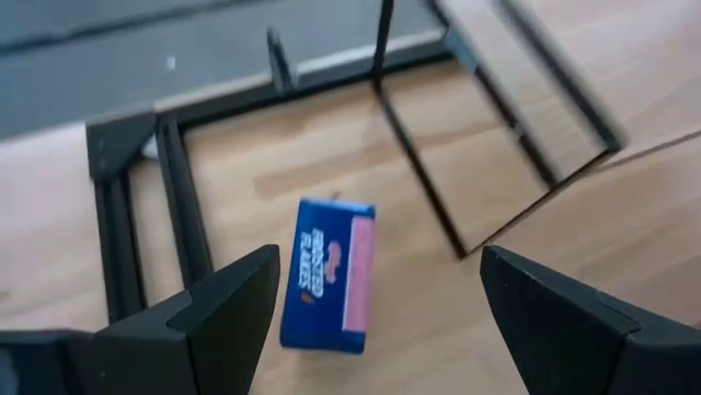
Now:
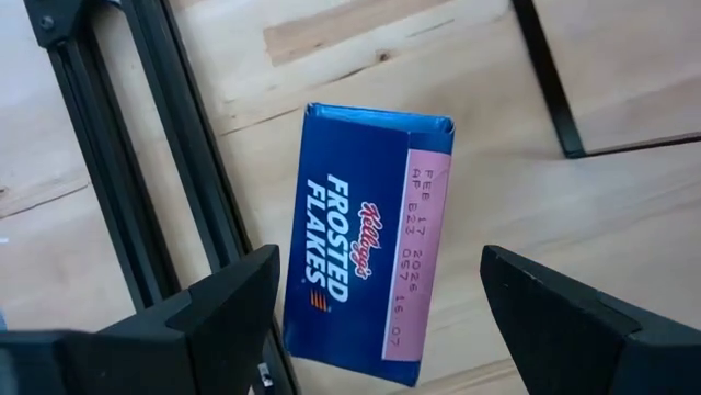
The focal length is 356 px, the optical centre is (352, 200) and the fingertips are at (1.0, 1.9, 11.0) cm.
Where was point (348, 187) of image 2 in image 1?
[323, 235]
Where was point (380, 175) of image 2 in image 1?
[340, 231]
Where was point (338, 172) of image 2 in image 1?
[318, 227]
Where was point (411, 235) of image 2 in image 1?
[356, 259]
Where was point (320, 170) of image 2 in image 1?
[308, 227]
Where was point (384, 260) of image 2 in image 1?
[342, 272]
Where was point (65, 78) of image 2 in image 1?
[102, 203]
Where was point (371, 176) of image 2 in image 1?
[335, 229]
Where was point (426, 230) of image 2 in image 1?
[364, 257]
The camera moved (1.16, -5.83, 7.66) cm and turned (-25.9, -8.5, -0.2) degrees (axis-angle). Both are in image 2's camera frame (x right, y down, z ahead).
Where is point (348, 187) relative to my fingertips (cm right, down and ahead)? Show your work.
In image 1: (323, 235)
Lens distortion: small
With the camera's turn undone = (323, 235) rotated by (25.9, 8.5, 0.2) degrees = (377, 68)
Disparity in y = 68 - 187 = -119 px
Pixels from centre = 68 - 200 = -132 px
Depth = (focal length · move down - pixels from centre · move ahead) / disparity = (356 · (-5.83) - (-132) · 7.66) / (-119) = (-2075.48 - (-1011.12)) / (-119) = -1064.36 / (-119) = 8.9 cm
Right of the camera = (x - centre x) · depth / focal length = (348 - 352) · 8.9 / 356 = -0.1 cm
Down from the camera = (y - centre y) · depth / focal length = (187 - 200) · 8.9 / 356 = -0.3 cm
Offset = (right, down, depth) - fingertips = (-0.1, -0.3, 8.9) - (1.0, 1.9, 11.0) = (-1.1, -2.2, -2.1) cm
If I closed now, would that point be between the fingertips? no
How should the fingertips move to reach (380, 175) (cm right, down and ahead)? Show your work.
In image 1: (340, 231)
Lens distortion: small
With the camera's turn undone = (340, 231) rotated by (25.9, 8.5, 0.2) degrees = (395, 63)
Disparity in y = 63 - 175 = -112 px
Pixels from centre = 63 - 200 = -137 px
Depth = (focal length · move down - pixels from centre · move ahead) / disparity = (356 · (-5.83) - (-137) · 7.66) / (-112) = (-2075.48 - (-1049.42)) / (-112) = -1026.06 / (-112) = 9.2 cm
Right of the camera = (x - centre x) · depth / focal length = (380 - 352) · 9.2 / 356 = 0.7 cm
Down from the camera = (y - centre y) · depth / focal length = (175 - 200) · 9.2 / 356 = -0.6 cm
Offset = (right, down, depth) - fingertips = (0.7, -0.6, 9.2) - (1.0, 1.9, 11.0) = (-0.3, -2.5, -1.8) cm
If I closed now, would that point be between the fingertips? no
